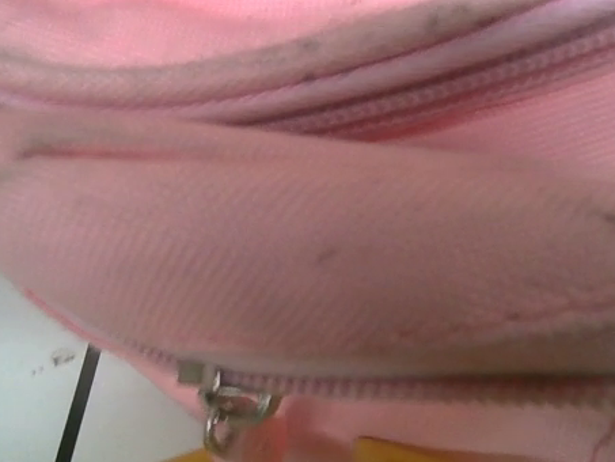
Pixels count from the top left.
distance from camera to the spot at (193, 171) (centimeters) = 6
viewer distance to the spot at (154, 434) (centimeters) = 12
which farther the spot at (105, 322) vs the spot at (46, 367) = spot at (46, 367)
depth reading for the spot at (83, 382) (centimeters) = 13
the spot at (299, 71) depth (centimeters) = 6
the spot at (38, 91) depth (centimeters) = 7
